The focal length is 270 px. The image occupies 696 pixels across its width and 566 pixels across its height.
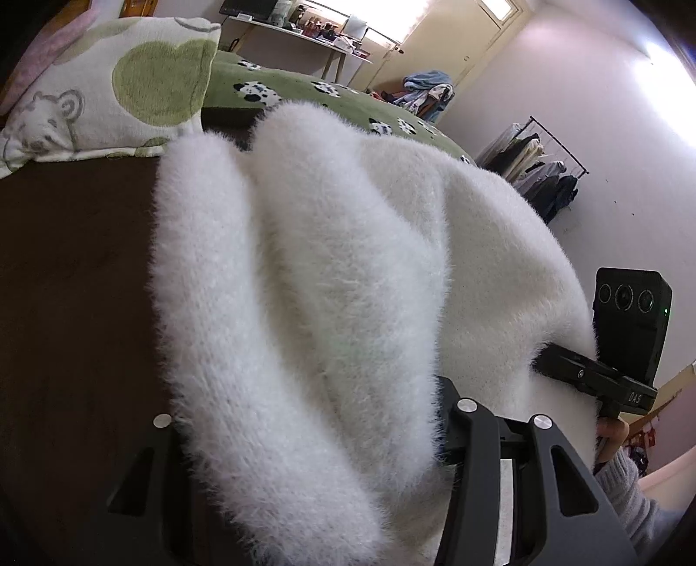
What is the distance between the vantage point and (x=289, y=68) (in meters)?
1.444

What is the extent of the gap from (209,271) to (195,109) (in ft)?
1.790

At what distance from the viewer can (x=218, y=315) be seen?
60 mm

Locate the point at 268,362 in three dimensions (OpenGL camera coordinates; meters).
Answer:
(-0.021, -0.019, -0.064)

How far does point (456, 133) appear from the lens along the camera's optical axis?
209.4cm

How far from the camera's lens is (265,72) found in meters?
0.502

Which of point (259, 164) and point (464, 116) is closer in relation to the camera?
point (259, 164)

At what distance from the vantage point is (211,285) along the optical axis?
0.200 feet

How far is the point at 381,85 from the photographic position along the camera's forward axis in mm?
1848

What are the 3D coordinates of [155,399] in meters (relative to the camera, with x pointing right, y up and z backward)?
(-0.181, -0.104, -0.185)

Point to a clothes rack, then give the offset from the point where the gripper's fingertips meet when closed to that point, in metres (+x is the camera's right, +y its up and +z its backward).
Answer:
(540, 173), offset (1.215, 0.766, -1.145)

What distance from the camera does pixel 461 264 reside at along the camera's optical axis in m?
0.120

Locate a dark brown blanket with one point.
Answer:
(73, 283)

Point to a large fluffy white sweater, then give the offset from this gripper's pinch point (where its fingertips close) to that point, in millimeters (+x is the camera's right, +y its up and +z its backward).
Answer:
(330,270), offset (-5, 40, 60)

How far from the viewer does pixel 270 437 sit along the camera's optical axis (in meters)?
0.055

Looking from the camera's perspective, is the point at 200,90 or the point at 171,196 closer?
the point at 171,196

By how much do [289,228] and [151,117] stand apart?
519 mm

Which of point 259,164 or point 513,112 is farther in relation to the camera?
point 513,112

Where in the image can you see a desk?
(300, 34)

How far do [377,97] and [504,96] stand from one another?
3.931ft

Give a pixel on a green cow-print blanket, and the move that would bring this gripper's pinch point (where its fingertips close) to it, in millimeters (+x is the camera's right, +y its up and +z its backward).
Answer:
(313, 91), offset (-96, 565, -444)

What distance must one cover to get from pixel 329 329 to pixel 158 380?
9.13 inches
